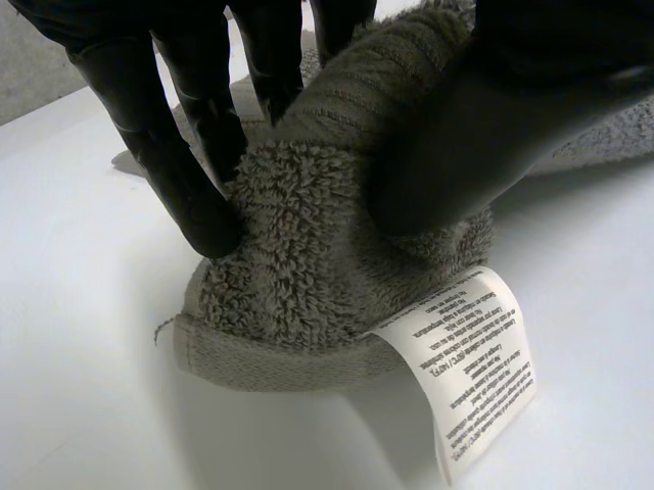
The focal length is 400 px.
viewer distance to the spot at pixel (55,107) - 50.5 centimetres
dist the spot at pixel (55,107) to the spot at pixel (27,114) - 4.9 centimetres
the spot at pixel (26,113) observed depth - 52.3 centimetres
